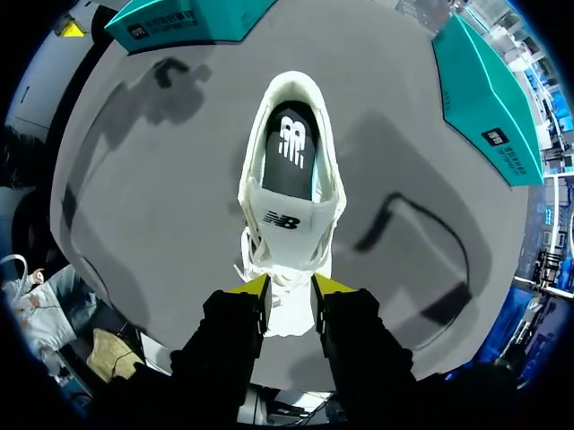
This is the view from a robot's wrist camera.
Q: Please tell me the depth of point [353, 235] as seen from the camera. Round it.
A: Roughly 0.25 m
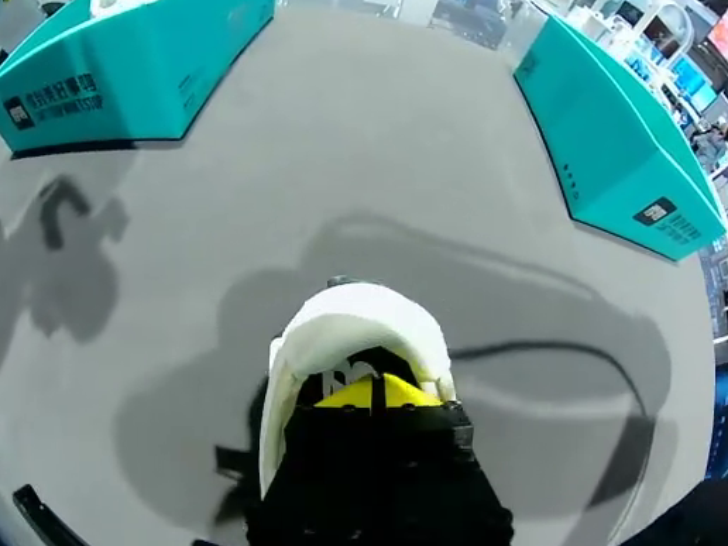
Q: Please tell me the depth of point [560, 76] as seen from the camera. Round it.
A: Roughly 0.26 m
